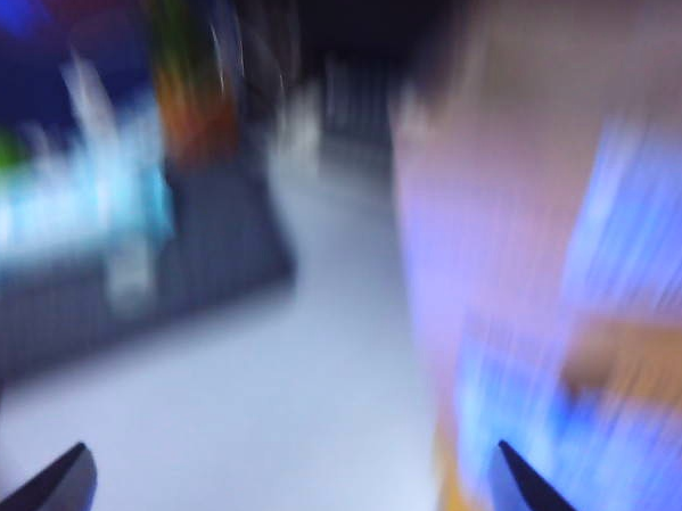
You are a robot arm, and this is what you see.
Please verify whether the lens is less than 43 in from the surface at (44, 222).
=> Yes
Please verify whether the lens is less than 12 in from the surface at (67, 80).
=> No
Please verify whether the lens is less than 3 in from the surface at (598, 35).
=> No
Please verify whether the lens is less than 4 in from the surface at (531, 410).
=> No
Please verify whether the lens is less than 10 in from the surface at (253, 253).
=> No
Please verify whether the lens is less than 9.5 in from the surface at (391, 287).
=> No
